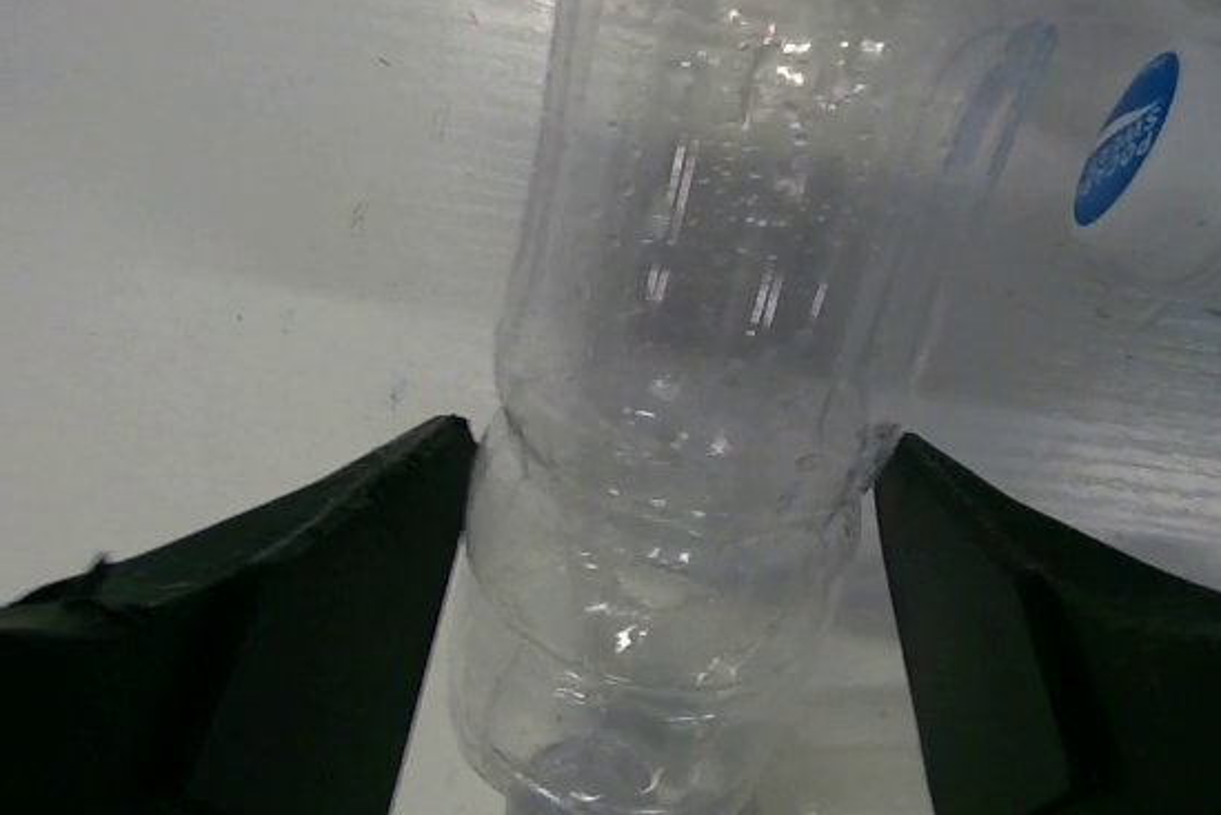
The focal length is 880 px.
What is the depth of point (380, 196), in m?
0.17
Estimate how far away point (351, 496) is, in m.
0.10
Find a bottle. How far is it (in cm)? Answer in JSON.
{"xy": [791, 85], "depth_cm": 14.5}
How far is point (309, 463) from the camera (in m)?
0.20
